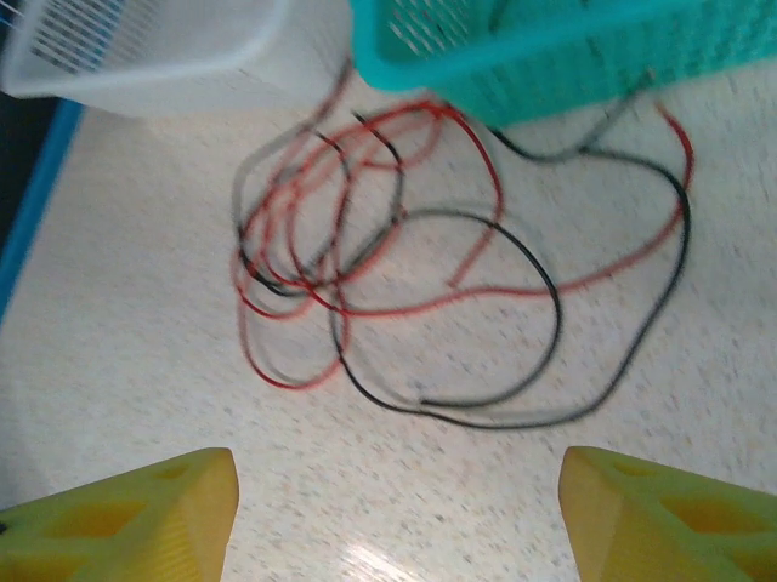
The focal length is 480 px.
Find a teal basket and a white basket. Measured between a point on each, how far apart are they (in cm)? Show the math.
Teal basket: pixel (511, 61), depth ≈ 19.3 cm
White basket: pixel (128, 57), depth ≈ 49.8 cm
Gap across the image ≈ 36.3 cm
Depth gap = 49.8 - 19.3 = 30.5 cm
Total distance = √(gap across the image² + depth gap²) = √(36.3² + 30.5²) = 47.4 cm
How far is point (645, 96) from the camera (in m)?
0.264
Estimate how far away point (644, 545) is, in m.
0.064
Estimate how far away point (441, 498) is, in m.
0.266
